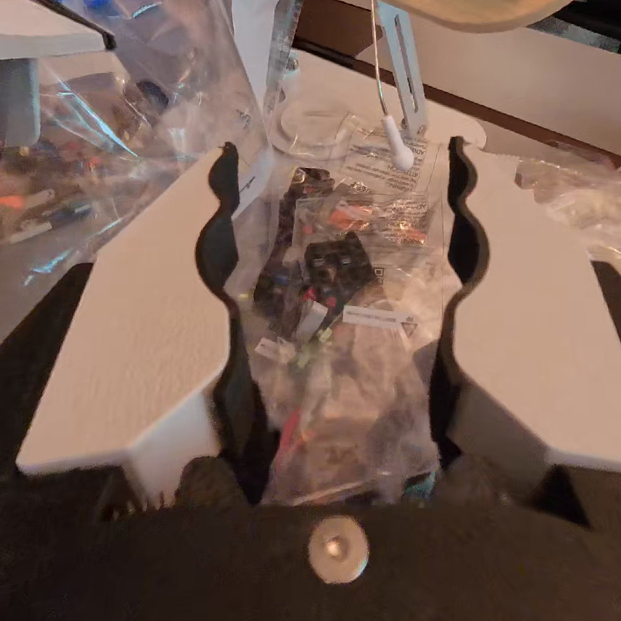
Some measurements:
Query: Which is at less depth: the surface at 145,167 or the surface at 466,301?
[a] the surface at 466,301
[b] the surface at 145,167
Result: a
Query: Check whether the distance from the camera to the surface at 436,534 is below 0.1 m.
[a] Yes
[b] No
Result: a
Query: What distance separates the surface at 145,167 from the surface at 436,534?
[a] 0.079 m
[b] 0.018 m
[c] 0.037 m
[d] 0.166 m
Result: d
